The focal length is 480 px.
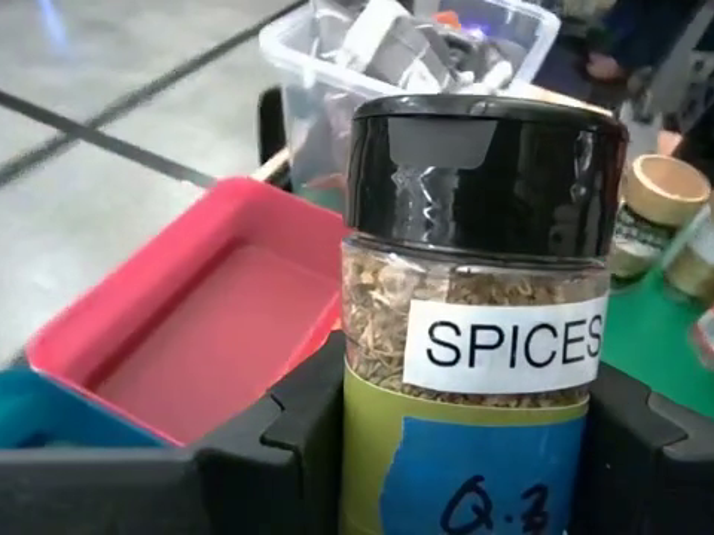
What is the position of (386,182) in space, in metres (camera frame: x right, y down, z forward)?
(0.004, -0.012, 0.070)

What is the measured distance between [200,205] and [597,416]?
1.093 ft

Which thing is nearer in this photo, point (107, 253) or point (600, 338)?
point (600, 338)

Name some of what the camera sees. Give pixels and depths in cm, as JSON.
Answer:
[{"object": "black-capped spice jar", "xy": [476, 297], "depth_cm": 6.4}]

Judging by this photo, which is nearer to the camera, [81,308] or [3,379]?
[3,379]

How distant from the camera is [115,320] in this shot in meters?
0.320

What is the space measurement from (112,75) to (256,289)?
88.57 inches

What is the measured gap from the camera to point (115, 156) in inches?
71.63

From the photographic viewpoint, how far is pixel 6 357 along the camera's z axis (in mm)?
1247

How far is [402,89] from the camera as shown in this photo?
0.351 metres

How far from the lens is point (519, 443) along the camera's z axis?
0.216 ft

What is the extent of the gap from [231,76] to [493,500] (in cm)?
248.9

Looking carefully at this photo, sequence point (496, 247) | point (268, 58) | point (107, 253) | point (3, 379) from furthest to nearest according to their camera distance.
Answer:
point (107, 253)
point (268, 58)
point (3, 379)
point (496, 247)

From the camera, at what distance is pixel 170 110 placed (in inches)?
80.98

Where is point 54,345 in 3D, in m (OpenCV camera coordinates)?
(-0.168, 0.044, 0.279)

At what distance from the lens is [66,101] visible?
2.043 meters

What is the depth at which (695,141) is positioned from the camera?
18.61 inches

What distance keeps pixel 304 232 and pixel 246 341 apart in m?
0.092
